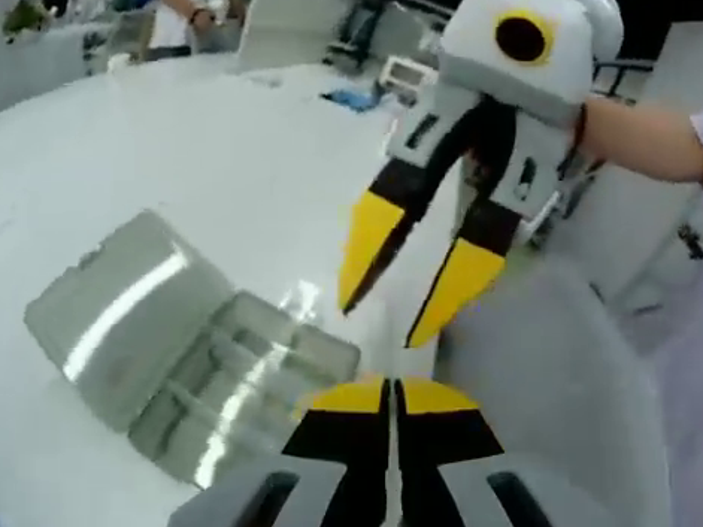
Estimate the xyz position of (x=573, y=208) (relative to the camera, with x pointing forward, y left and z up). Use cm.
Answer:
(228.5, -196.2, 46.7)

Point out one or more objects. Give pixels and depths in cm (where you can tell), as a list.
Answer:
- white table [164,163]: 43.3 cm
- clear plastic hinged box [179,342]
- thin clear divider [391,454]

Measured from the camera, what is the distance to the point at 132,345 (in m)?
0.190

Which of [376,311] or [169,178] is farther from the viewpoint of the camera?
[169,178]

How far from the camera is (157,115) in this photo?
1.789ft

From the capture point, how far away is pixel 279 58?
43.89 inches

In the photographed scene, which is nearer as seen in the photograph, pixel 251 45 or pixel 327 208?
pixel 327 208

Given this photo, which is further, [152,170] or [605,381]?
[152,170]

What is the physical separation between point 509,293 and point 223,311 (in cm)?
27.9

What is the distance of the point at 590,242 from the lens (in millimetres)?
2022

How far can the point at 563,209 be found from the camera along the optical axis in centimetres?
207.3

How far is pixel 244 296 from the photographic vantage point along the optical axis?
25.6cm

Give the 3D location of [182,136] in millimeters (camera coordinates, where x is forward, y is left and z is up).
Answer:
(510, 329, 232)

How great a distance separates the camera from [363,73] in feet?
5.175

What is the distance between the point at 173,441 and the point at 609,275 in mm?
2541

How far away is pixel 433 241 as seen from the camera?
1.627ft

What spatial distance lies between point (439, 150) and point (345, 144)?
596mm

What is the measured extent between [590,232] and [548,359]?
2.535 m
